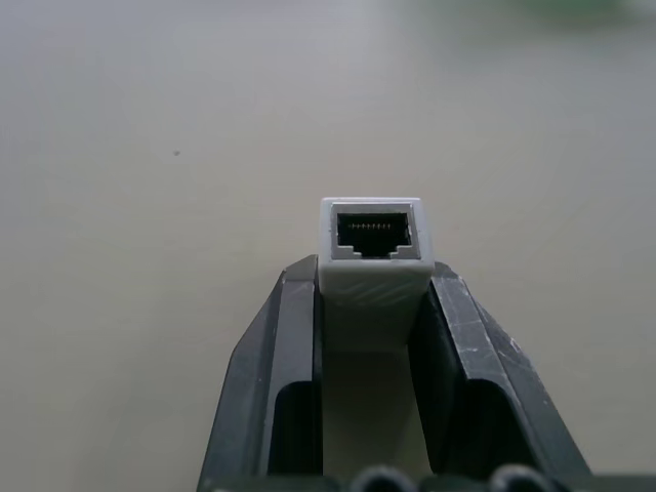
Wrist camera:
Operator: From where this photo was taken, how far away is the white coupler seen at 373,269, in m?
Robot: 0.073 meters.
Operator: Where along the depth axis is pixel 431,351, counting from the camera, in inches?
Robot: 2.8 inches.
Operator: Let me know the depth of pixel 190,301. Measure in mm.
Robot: 105 millimeters.
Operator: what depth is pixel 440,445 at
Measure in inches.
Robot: 2.7 inches.
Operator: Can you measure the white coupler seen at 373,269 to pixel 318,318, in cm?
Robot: 1.3 centimeters.
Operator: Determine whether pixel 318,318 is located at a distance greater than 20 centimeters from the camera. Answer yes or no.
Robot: No.
